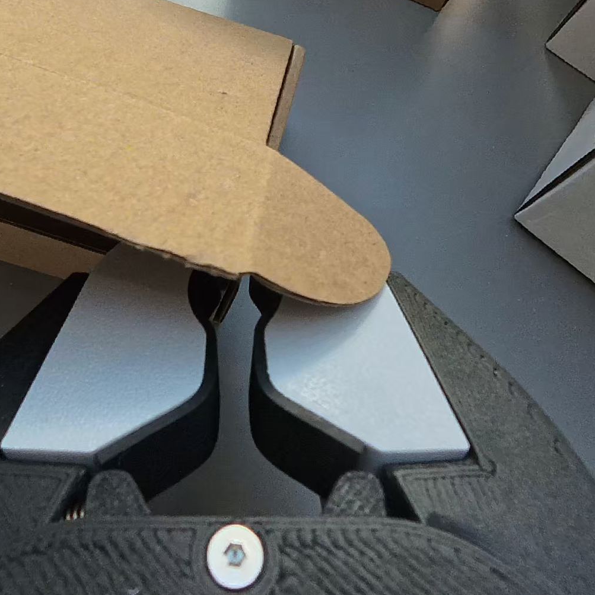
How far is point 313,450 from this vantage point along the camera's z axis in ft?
0.241

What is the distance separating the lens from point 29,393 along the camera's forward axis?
0.228 ft

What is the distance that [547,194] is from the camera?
206 millimetres

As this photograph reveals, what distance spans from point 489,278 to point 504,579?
0.168 m

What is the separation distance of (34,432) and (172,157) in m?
0.049

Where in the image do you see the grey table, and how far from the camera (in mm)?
[436, 116], 239 mm

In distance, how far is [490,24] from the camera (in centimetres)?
28.0

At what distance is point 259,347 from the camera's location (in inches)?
3.21

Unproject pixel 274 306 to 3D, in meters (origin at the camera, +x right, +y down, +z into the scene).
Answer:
(-0.005, 0.001, 0.093)

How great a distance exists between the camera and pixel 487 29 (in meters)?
0.278

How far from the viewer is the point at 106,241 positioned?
5.04 inches

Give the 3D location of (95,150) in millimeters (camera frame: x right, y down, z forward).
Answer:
(-35, -26, 76)

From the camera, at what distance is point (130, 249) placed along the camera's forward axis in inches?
3.84
